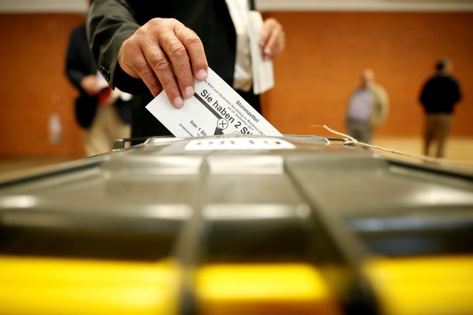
the beige trousers at (105, 131) est. width = 0.3 m
d(the person standing at (96, 98), the beige trousers at (105, 131)) = 0.2 m
depth to the beige trousers at (105, 131) = 2.5 m
